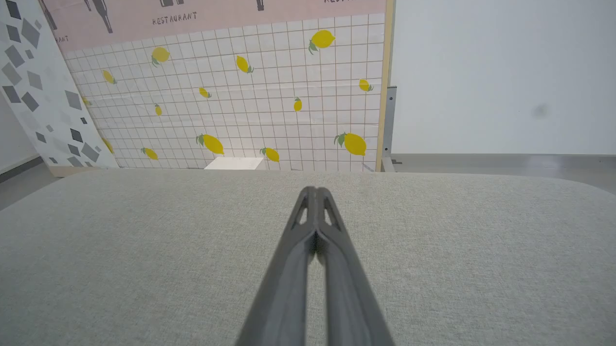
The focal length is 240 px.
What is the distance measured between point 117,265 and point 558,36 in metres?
1.328

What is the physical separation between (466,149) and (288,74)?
0.824 metres

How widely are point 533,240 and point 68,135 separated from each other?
1728 millimetres

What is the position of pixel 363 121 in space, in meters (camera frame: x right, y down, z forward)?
(0.204, -0.187, 0.870)

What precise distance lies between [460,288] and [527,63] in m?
1.039

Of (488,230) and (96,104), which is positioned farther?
(96,104)

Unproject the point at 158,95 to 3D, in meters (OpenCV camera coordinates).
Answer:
(-0.606, -0.317, 0.952)

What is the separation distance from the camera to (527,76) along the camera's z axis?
0.850 metres

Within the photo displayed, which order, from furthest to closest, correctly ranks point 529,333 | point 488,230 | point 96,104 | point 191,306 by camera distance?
point 96,104 > point 488,230 > point 191,306 > point 529,333

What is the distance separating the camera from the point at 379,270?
8.98 inches

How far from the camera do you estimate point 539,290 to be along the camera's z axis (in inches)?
7.76

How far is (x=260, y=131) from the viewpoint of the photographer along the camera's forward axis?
0.963 metres

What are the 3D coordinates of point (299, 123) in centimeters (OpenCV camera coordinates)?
(-3.1, -18.9, 91.6)

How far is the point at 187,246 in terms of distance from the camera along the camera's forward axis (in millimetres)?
278

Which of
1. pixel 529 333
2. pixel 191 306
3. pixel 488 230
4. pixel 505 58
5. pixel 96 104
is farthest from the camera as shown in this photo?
pixel 96 104

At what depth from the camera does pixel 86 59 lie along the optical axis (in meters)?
0.920

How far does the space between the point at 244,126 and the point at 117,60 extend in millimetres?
561

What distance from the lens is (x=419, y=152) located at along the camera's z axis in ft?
3.542

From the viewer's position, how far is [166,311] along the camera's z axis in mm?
210

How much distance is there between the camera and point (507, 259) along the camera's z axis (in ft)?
0.747

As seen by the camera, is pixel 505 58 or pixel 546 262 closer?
pixel 546 262

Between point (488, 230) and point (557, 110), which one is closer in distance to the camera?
point (488, 230)

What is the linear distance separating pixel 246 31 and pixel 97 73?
0.690 m
